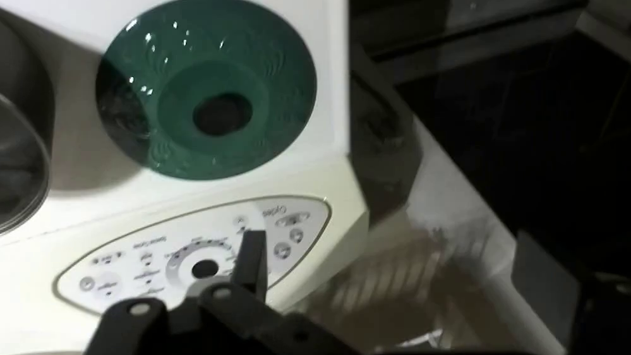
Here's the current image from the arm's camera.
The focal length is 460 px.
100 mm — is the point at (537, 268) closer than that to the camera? No
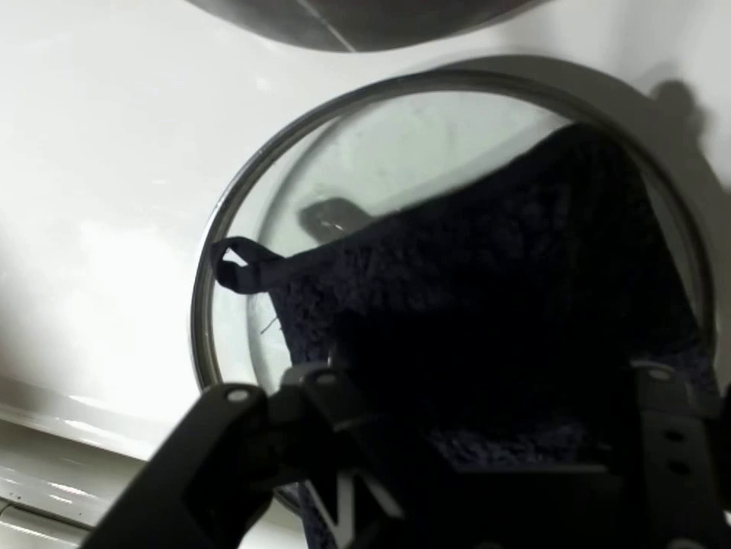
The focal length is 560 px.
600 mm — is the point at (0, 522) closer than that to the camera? Yes
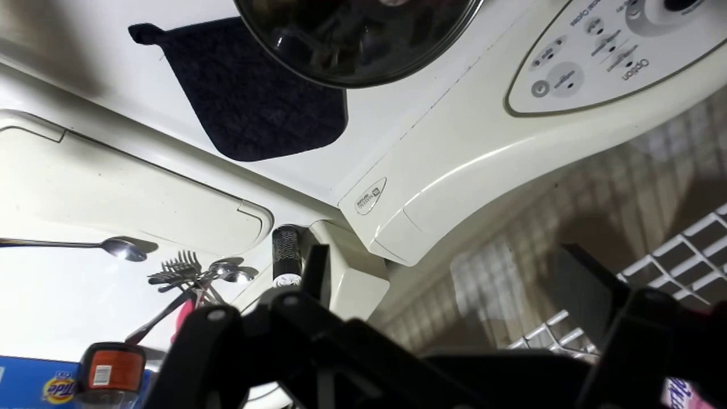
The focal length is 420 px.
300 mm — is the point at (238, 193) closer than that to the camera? No
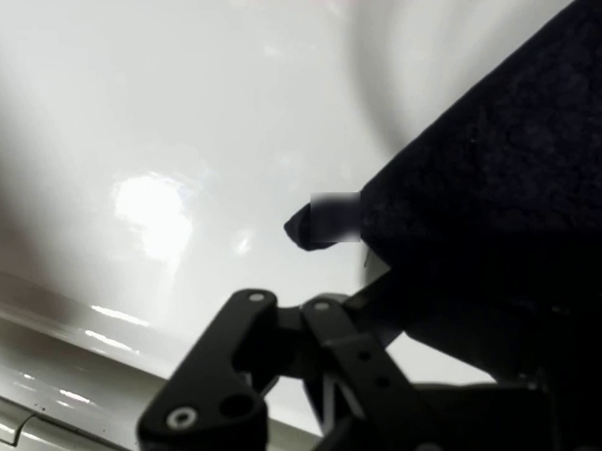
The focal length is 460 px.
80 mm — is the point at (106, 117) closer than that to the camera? No
